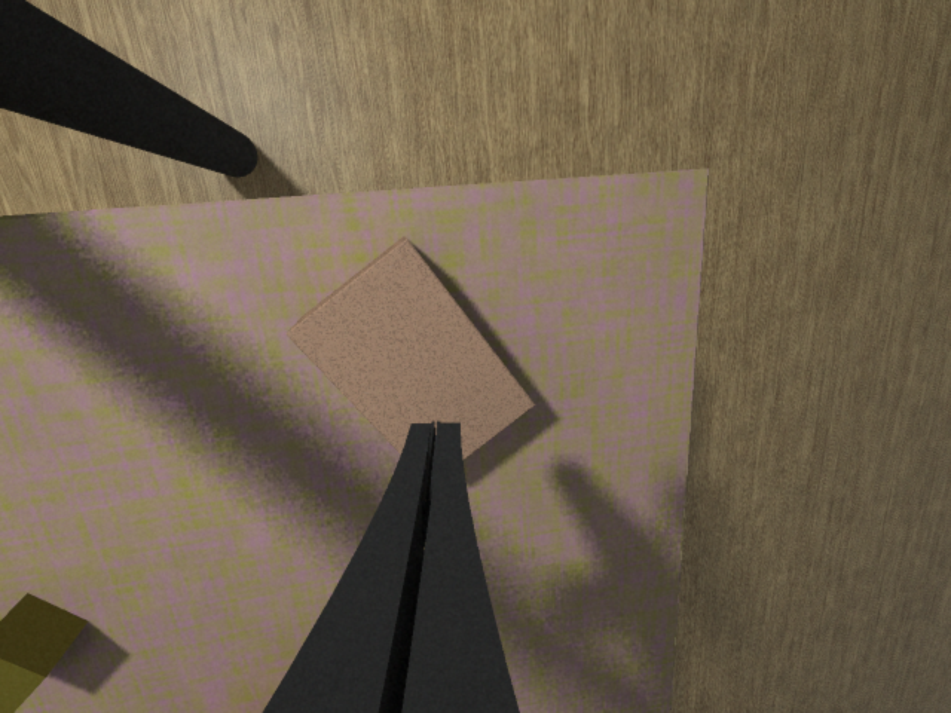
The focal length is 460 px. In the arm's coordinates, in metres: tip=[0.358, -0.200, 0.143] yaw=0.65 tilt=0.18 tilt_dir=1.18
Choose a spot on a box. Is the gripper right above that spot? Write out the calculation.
Box: pixel (409, 352)
Going straight down, the gripper lands at: (419, 360)
Error right in the picture ~ -0.005 m
Error up in the picture ~ 0.005 m
Picture right, in the arm's axes = (cos(yaw), sin(yaw)) = (cos(0.65), sin(0.65)) = (0.796, 0.605)
Picture up, in the arm's axes = (-sin(yaw), cos(yaw)) = (-0.605, 0.796)
Move = error right * picture right + error up * picture up = -0.005 * (0.796, 0.605) + 0.005 * (-0.605, 0.796) = (-0.007, 0.001) m
Goal = tip + move = (0.358, -0.200) + (-0.007, 0.001) = (0.351, -0.199) m
Length of the move = sqrt((-0.007)**2 + 0.001**2) = 0.007 m
Lined up (within 0.02 m)? 0.007 < 0.02, so yes
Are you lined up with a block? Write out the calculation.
Block: pixel (31, 646)
Going straight down, the gripper lands at: (419, 360)
Error right in the picture ~ -0.225 m
Error up in the picture ~ -0.163 m
Picture right, in the arm's axes = (cos(yaw), sin(yaw)) = (cos(0.65), sin(0.65)) = (0.796, 0.605)
Picture up, in the arm's axes = (-sin(yaw), cos(yaw)) = (-0.605, 0.796)
Move = error right * picture right + error up * picture up = -0.225 * (0.796, 0.605) + (-0.163) * (-0.605, 0.796) = (-0.080, -0.266) m
Goal = tip + move = (0.358, -0.200) + (-0.080, -0.266) = (0.278, -0.466) m
Length of the move = sqrt((-0.080)**2 + (-0.266)**2) = 0.278 m
Lined up (within 0.02 m)? 0.278 >= 0.02, so no
